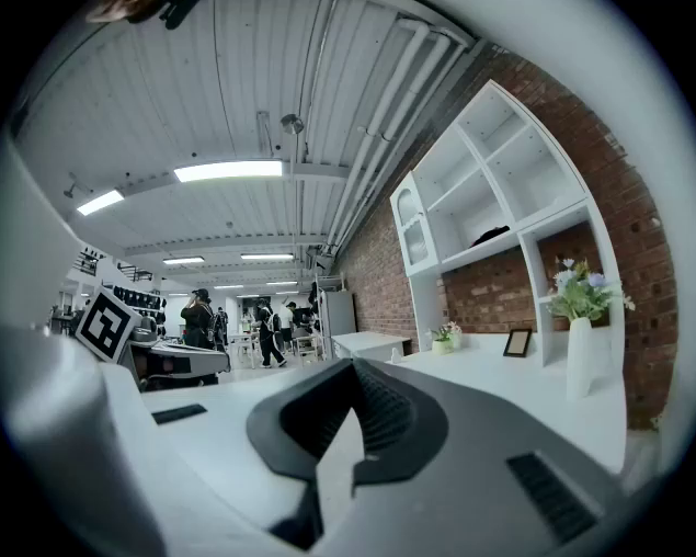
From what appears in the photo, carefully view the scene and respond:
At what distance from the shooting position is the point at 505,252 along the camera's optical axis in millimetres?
660

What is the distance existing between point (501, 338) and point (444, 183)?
1.009 meters

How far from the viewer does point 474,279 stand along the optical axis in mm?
871

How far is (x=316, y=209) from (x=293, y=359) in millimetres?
3436

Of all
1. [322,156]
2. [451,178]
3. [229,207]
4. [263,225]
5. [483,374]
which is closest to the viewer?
[483,374]

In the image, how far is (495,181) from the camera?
1.485ft

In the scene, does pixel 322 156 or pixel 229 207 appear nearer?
pixel 322 156

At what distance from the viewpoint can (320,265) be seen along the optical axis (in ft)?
13.789

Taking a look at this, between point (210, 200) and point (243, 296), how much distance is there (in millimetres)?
2676

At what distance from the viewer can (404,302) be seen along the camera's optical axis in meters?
1.614

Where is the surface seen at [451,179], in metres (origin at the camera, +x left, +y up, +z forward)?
(-0.668, 0.650, 0.876)

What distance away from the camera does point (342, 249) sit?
3.900 metres

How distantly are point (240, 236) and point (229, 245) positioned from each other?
0.307 m

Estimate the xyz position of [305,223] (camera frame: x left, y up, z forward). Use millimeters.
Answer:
(856, 1104, 3164)

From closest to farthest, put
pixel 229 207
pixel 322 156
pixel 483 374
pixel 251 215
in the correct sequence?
pixel 483 374, pixel 322 156, pixel 229 207, pixel 251 215

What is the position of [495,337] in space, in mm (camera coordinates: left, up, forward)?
(-778, -311, 666)

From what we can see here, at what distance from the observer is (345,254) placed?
3.633 m

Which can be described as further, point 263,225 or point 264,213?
point 263,225

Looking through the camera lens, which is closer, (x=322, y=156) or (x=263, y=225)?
(x=322, y=156)

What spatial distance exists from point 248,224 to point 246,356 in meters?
3.041

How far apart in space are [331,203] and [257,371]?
3.615 meters

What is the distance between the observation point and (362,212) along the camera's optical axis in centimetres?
249.5

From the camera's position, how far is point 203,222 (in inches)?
98.74
